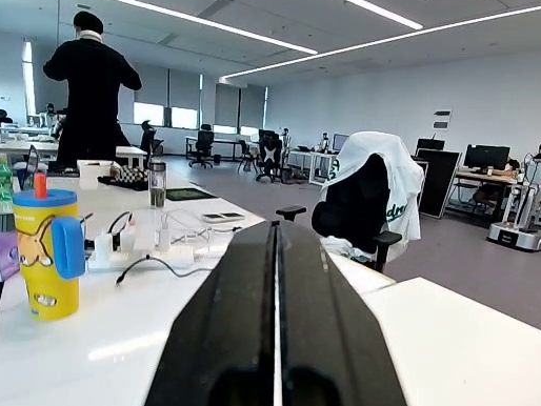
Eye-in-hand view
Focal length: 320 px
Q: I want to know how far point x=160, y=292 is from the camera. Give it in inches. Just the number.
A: 24.6
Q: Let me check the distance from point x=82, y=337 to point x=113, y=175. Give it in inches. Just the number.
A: 51.8
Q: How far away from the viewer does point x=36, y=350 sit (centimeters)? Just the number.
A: 44.9
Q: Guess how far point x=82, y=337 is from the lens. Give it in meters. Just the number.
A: 0.483
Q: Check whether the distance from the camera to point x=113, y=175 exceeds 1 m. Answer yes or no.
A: Yes.
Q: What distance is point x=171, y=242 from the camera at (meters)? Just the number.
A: 0.868
